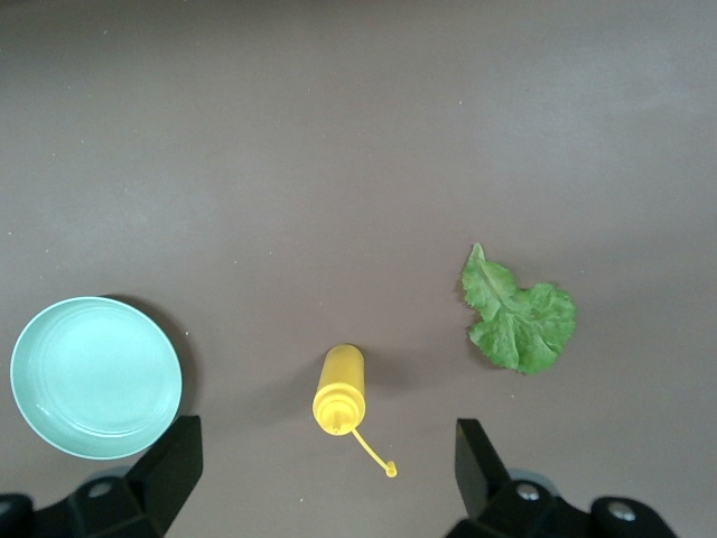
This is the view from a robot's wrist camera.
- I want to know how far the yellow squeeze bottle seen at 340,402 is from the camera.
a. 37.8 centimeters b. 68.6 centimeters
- a
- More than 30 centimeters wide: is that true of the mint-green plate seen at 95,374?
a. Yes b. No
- b
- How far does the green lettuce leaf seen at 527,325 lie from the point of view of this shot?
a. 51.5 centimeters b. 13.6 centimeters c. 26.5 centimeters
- a
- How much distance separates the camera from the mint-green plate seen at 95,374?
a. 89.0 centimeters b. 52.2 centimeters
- b
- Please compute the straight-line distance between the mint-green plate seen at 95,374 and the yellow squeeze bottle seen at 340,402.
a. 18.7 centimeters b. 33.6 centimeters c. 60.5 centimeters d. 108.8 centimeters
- b
